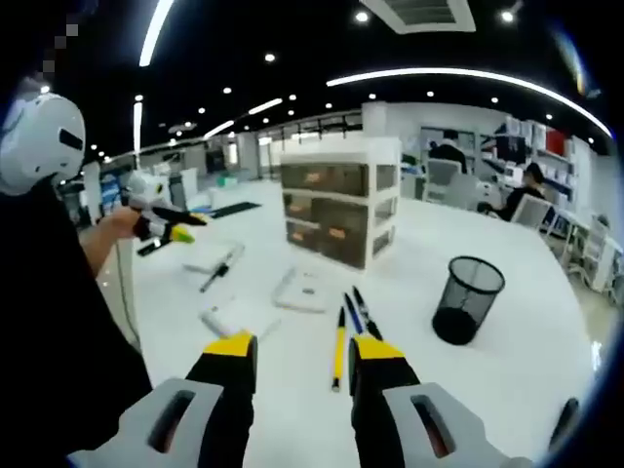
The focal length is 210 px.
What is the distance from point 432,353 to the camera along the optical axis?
0.661 feet

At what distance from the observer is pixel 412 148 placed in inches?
175.04

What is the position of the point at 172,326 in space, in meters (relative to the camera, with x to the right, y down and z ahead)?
(-0.218, 0.138, 0.265)

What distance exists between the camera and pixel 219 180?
1.586m

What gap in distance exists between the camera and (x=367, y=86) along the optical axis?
12.037 ft

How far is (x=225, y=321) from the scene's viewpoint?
0.273m

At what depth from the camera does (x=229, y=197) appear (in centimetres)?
126.0

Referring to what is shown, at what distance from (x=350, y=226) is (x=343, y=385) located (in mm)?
269

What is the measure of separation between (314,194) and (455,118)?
540.1 centimetres

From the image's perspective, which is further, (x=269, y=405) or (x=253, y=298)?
(x=253, y=298)

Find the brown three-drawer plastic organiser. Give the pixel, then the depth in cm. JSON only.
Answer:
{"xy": [341, 210], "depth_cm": 37.7}

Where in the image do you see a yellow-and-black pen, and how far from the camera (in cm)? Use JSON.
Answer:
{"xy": [338, 351], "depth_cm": 22.4}

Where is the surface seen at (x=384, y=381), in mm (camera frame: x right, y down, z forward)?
(31, 55, 64)

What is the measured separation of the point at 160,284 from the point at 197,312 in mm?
163

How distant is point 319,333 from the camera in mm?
262

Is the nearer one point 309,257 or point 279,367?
point 279,367

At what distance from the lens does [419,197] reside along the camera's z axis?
8.226 feet

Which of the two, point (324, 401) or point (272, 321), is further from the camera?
point (272, 321)

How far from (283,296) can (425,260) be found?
12.81 inches
